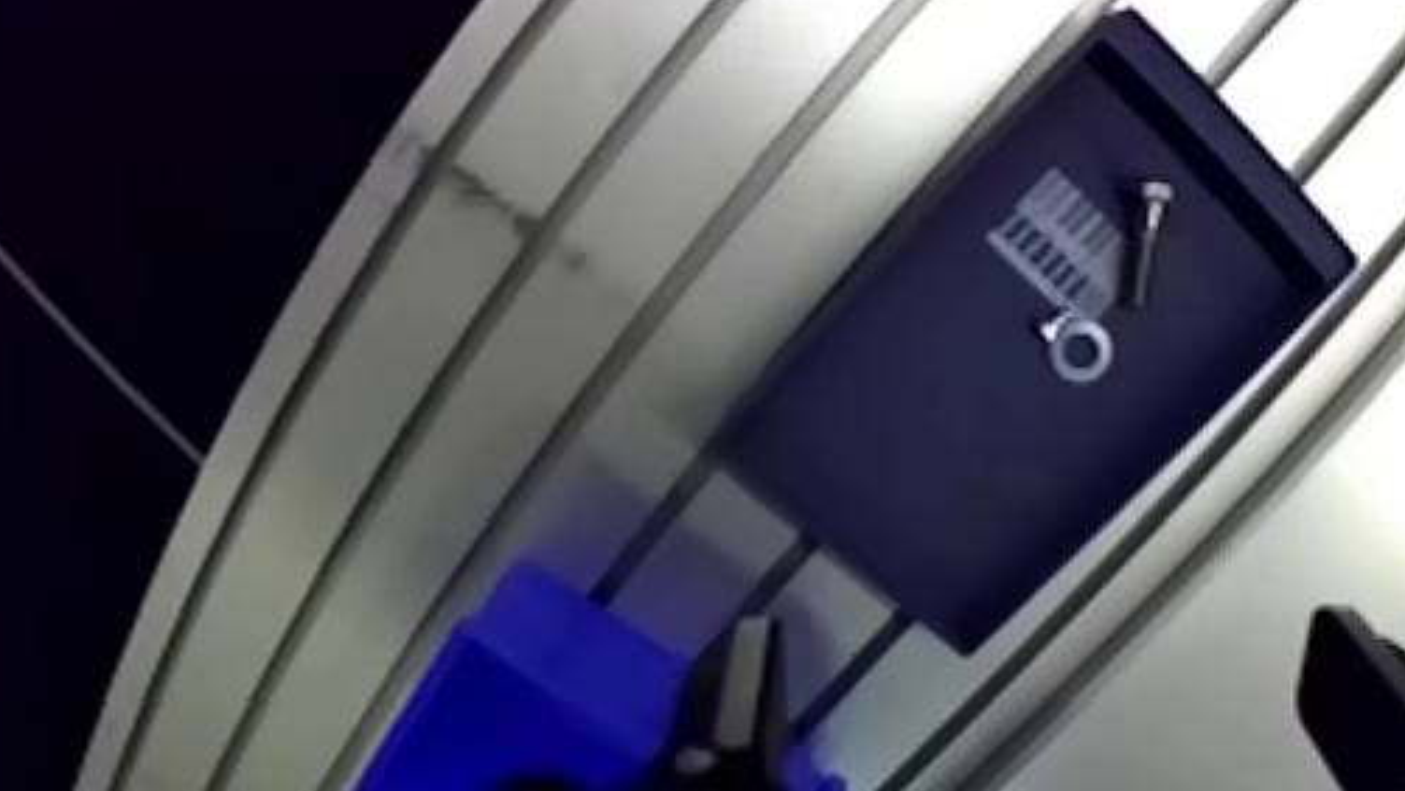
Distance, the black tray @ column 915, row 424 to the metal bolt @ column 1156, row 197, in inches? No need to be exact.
5
